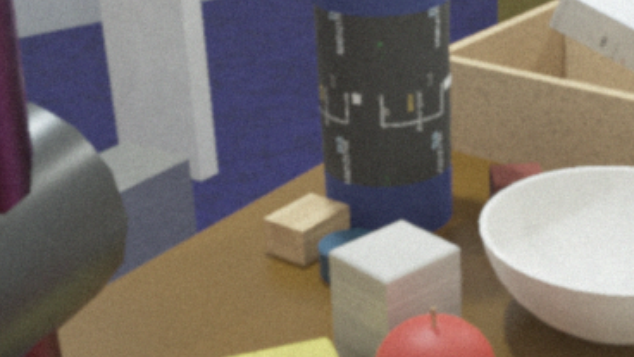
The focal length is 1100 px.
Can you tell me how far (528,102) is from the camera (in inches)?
31.71

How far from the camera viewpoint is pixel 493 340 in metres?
0.620

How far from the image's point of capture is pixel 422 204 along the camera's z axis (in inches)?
28.83

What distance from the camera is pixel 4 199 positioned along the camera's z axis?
16.96 inches

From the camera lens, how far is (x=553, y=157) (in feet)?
2.647

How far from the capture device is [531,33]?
94.7 cm

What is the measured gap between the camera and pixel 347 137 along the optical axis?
71.7 cm

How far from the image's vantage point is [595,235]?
2.245ft
